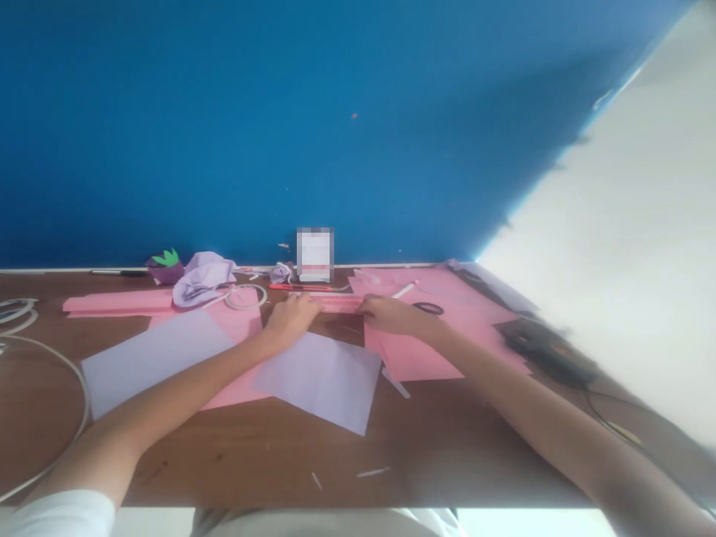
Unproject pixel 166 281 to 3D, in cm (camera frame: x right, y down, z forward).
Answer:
(-45.4, 4.3, 46.5)

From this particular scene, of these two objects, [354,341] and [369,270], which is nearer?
[354,341]

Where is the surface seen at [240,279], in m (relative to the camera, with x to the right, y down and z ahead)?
(-0.291, 0.037, 0.533)

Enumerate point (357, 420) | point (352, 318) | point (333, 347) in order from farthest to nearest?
point (352, 318), point (333, 347), point (357, 420)

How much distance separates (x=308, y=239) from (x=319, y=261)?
73 mm

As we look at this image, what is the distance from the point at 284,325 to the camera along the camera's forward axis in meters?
0.365

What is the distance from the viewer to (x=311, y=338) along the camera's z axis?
1.348 feet

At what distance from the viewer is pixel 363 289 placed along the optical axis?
55.8 cm

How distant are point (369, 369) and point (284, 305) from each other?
191mm

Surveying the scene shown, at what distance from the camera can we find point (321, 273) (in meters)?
0.525

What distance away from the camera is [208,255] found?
0.491m

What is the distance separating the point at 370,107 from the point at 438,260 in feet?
1.582

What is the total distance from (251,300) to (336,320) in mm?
192

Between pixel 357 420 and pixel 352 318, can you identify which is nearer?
pixel 357 420

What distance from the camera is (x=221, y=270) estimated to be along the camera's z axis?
46.4 cm

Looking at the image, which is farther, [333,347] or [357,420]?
[333,347]

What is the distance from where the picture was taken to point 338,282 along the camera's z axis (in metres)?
0.570

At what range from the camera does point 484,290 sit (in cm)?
61.2

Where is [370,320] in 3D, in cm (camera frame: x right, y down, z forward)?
(1.9, 12.0, 42.4)

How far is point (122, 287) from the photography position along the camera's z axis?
1.473ft

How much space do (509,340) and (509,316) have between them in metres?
0.078

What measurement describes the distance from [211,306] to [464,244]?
2.027ft

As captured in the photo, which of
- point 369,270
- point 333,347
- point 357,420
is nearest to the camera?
point 357,420
